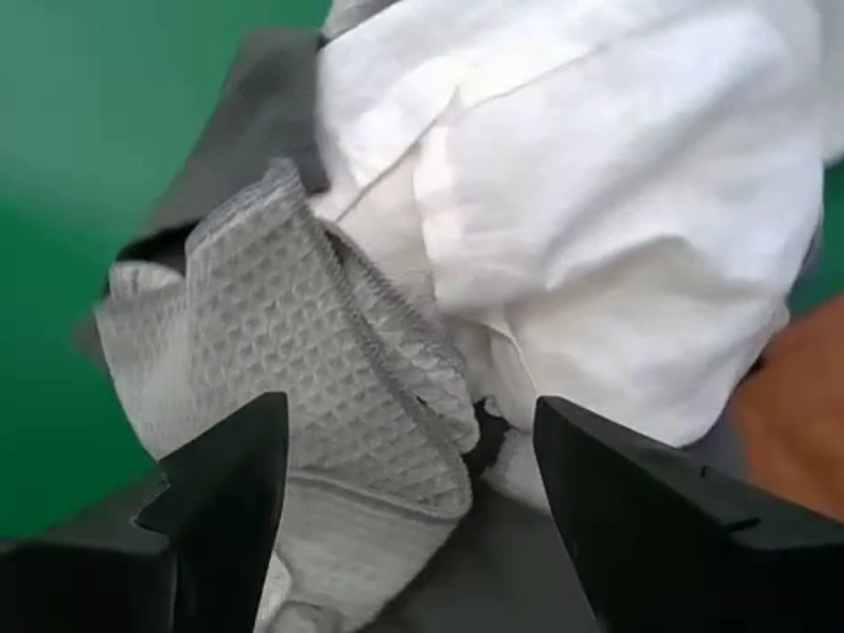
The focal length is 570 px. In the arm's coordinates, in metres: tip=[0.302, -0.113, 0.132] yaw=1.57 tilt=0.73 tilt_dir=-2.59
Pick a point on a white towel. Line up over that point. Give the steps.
White towel: at (584, 194)
Where the gripper would land: (517, 441)
Offset right in the picture ≈ 0.031 m
Offset up in the picture ≈ 0.068 m
Picture right, in the arm's axes = (cos(yaw), sin(yaw)) = (cos(1.57), sin(1.57)) = (0.001, 1.000)
Picture up, in the arm's axes = (-sin(yaw), cos(yaw)) = (-1.000, 0.001)
Move = offset right × picture right + offset up × picture up = 0.031 × (0.001, 1.000) + 0.068 × (-1.000, 0.001) = (-0.068, 0.031) m
Target = tip + move = (0.302, -0.113) + (-0.068, 0.031) = (0.234, -0.082) m
Distance to move = √((-0.068)² + 0.031²) = 0.075 m
Already lined up (within 0.02 m)? 0.075 ≥ 0.02, so no
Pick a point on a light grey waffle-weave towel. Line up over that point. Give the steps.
Light grey waffle-weave towel: at (292, 368)
Where the gripper would land: (517, 441)
Offset right in the picture ≈ -0.063 m
Offset up in the picture ≈ 0.023 m
Picture right, in the arm's axes = (cos(yaw), sin(yaw)) = (cos(1.57), sin(1.57)) = (0.001, 1.000)
Picture up, in the arm's axes = (-sin(yaw), cos(yaw)) = (-1.000, 0.001)
Move = offset right × picture right + offset up × picture up = -0.063 × (0.001, 1.000) + 0.023 × (-1.000, 0.001) = (-0.023, -0.063) m
Target = tip + move = (0.302, -0.113) + (-0.023, -0.063) = (0.279, -0.176) m
Distance to move = √((-0.023)² + (-0.063)²) = 0.067 m
Already lined up (within 0.02 m)? 0.067 ≥ 0.02, so no
